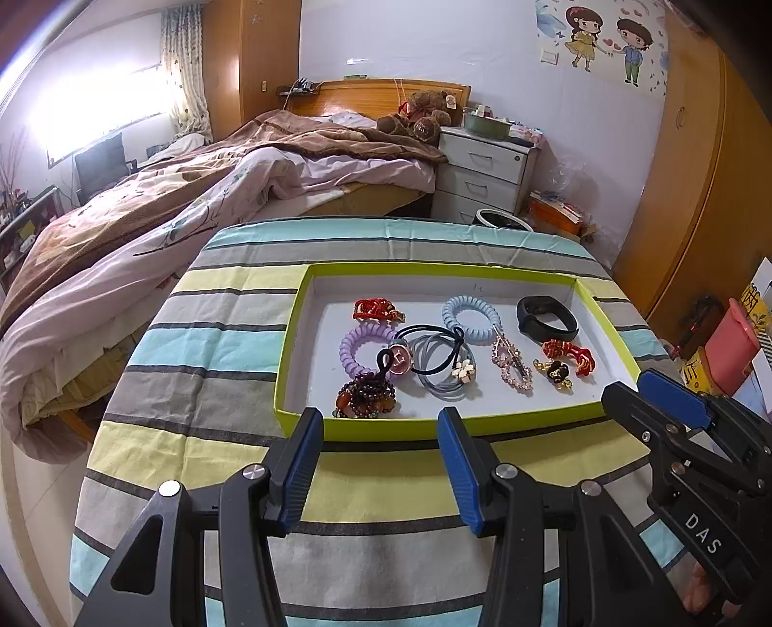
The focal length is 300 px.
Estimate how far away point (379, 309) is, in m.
0.232
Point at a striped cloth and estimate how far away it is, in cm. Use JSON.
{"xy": [217, 347], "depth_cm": 21.6}
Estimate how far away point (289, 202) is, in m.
0.742
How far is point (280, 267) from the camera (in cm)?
30.3
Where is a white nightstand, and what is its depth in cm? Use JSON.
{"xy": [485, 174], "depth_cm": 106.5}
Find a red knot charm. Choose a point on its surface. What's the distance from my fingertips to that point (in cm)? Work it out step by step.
Where the fingertips would meet: pixel (382, 414), depth ≈ 13.1 cm
Red knot charm: pixel (377, 309), depth ≈ 23.2 cm
Forward = object depth − fingertip depth = 23.2 − 13.1 = 10.1 cm
Right of the fingertips ≈ -0.5 cm
Down from the fingertips ≈ -5.7 cm
Total distance = √(forward² + right² + down²) = √(10.1² + (-0.5)² + (-5.7)²) = 11.6 cm
